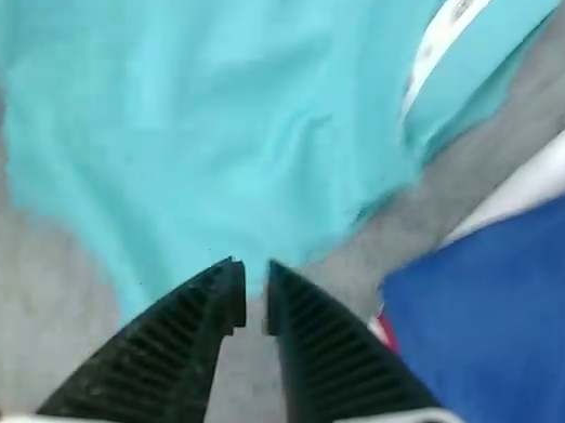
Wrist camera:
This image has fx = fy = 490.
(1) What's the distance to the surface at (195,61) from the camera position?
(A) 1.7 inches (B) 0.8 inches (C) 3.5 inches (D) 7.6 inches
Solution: D
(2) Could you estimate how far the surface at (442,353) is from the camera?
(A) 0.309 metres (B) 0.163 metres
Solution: B
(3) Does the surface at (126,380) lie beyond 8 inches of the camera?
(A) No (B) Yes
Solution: A
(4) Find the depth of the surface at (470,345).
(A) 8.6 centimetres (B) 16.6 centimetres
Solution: B
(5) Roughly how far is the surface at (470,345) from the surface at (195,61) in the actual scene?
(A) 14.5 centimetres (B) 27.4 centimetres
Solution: A
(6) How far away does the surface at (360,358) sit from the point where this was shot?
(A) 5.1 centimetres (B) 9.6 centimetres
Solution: B
